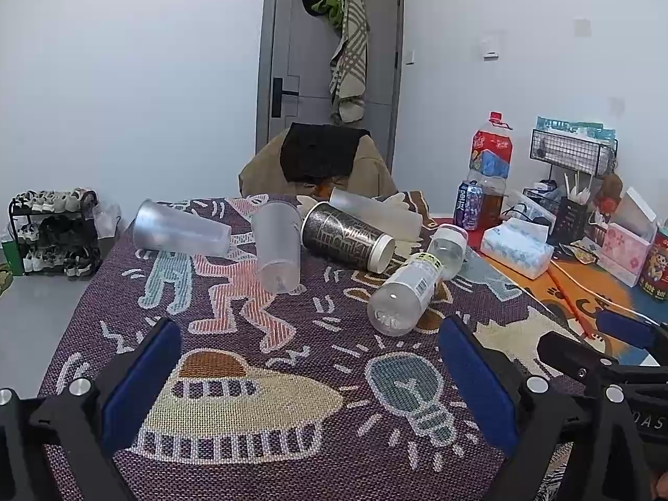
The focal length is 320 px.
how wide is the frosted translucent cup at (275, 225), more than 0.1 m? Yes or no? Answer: No.
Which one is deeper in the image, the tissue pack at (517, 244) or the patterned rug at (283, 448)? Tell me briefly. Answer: I think the tissue pack.
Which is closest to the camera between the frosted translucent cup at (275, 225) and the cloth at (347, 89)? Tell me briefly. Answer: I'd say the frosted translucent cup.
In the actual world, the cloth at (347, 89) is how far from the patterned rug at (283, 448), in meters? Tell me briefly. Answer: roughly 1.788 m
